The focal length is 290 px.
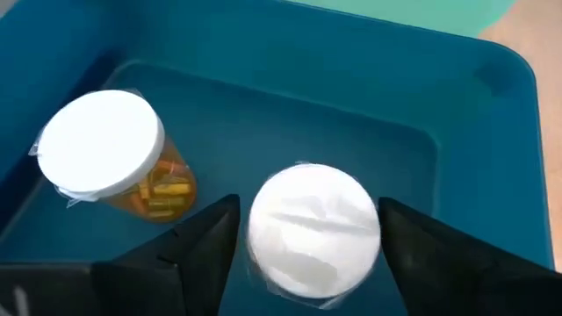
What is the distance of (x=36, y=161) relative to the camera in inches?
6.67

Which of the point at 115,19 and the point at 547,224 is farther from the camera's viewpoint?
the point at 115,19

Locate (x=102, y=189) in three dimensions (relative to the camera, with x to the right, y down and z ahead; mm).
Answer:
(-65, 10, 101)

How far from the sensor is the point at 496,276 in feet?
0.176

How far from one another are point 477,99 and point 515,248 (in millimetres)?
84

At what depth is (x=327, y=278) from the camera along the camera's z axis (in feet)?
0.277

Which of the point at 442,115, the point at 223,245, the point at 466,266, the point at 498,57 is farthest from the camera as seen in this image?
the point at 442,115

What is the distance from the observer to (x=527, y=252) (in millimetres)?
103

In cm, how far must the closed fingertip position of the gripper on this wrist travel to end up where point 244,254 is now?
6.7

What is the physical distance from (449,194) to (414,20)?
0.112m

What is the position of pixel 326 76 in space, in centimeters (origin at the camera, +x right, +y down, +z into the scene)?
(2.7, -5.4, 18.1)

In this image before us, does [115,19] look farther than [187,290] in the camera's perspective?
Yes

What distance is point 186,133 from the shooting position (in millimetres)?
189

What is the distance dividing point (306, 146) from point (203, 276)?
12.6cm

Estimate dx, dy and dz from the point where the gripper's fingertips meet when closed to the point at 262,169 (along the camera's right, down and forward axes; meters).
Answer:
(-0.023, -0.014, 0.070)

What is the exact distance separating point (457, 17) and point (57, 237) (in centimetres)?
26.9

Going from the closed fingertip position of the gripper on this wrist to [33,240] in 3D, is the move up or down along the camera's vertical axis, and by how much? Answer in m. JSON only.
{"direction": "down", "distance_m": 0.026}

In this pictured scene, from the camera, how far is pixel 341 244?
3.46 inches

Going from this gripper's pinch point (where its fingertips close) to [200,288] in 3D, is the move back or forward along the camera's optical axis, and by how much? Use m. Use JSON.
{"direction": "back", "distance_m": 0.038}

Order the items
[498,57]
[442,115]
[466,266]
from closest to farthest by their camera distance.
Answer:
1. [466,266]
2. [498,57]
3. [442,115]

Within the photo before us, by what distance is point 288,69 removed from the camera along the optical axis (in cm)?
18.4

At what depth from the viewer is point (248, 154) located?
7.22 inches

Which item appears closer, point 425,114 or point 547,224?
point 547,224

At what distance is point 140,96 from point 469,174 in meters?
0.213

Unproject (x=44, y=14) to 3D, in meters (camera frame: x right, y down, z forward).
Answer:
(-0.132, -0.081, 0.155)

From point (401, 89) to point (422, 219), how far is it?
11.5 centimetres

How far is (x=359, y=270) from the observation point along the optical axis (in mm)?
85
